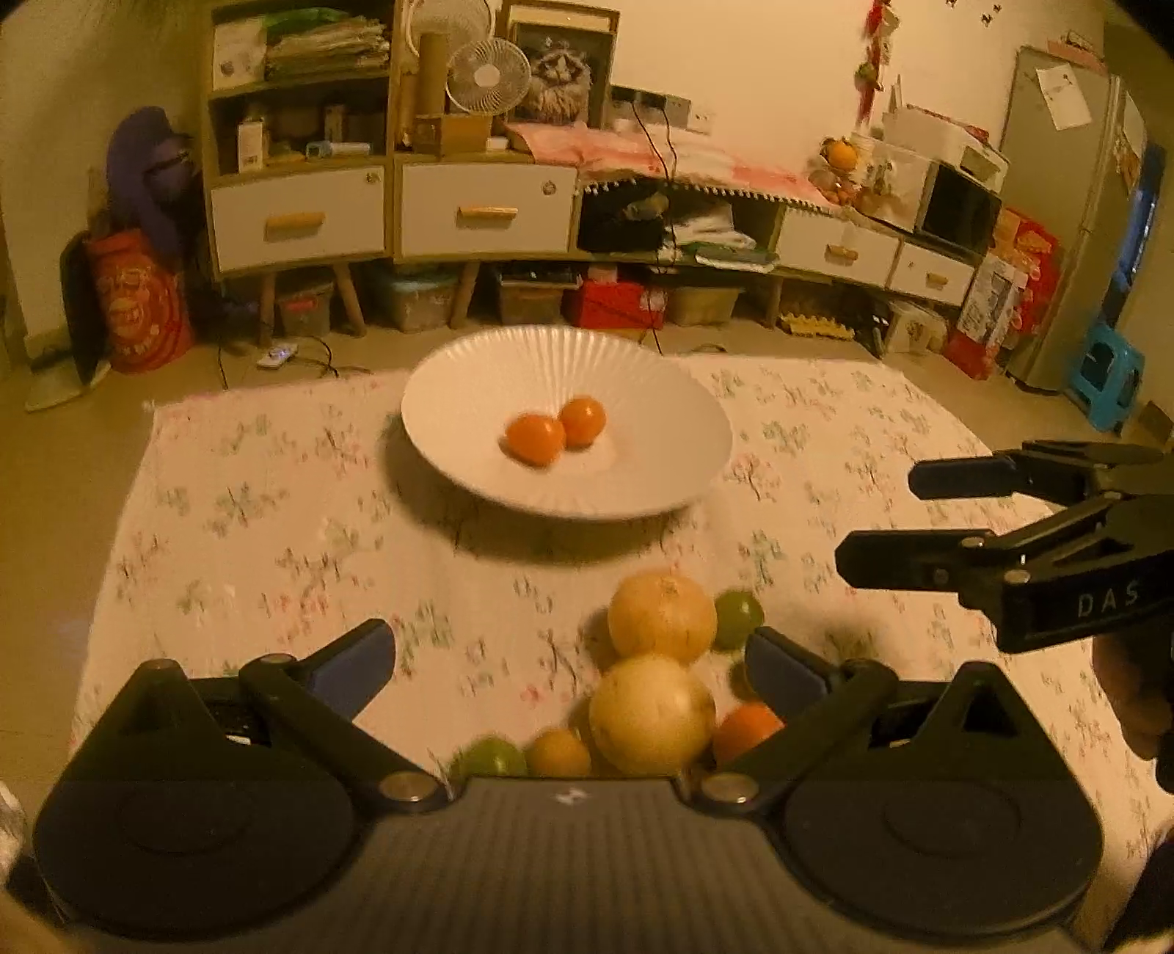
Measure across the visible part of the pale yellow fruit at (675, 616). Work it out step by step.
True size ≈ 5.0 cm
Edge pixels: (608, 610), (717, 621)
Size in the image = √((717 − 608)² + (621 − 610)²) = 110 px
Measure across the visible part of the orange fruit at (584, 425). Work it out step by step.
True size ≈ 3.3 cm
Edge pixels: (577, 397), (590, 444)
Size in the image = √((590 − 577)² + (444 − 397)²) = 49 px
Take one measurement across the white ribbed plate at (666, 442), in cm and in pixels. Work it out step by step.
True size ≈ 20.7 cm
Edge pixels: (404, 392), (729, 453)
Size in the image = √((729 − 404)² + (453 − 392)²) = 331 px
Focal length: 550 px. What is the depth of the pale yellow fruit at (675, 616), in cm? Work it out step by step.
Distance = focal length × true size / size in the image = 550 × 5.0 / 110 = 25.0 cm
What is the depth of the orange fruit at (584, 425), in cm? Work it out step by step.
Distance = focal length × true size / size in the image = 550 × 3.3 / 49 = 37.0 cm
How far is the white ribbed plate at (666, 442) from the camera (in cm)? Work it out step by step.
Distance = focal length × true size / size in the image = 550 × 20.7 / 331 = 34.4 cm
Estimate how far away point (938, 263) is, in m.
1.367
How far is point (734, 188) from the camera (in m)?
1.097
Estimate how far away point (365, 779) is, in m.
0.060
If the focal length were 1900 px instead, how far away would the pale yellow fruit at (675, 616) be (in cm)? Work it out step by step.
Distance = focal length × true size / size in the image = 1900 × 5.0 / 110 = 86.4 cm
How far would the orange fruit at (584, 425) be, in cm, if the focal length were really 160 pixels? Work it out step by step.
Distance = focal length × true size / size in the image = 160 × 3.3 / 49 = 10.8 cm
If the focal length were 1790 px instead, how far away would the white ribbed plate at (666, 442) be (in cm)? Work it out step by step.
Distance = focal length × true size / size in the image = 1790 × 20.7 / 331 = 111.9 cm
